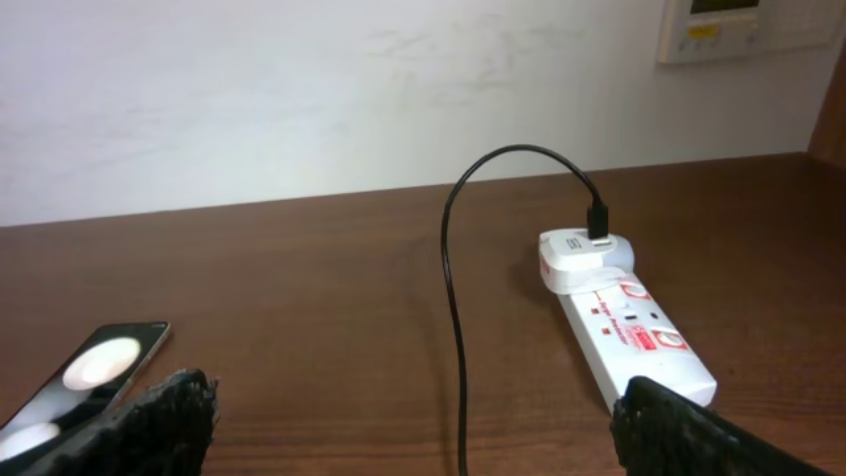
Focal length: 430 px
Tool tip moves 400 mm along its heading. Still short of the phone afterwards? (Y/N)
N
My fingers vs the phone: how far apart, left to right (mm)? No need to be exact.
left by 260 mm
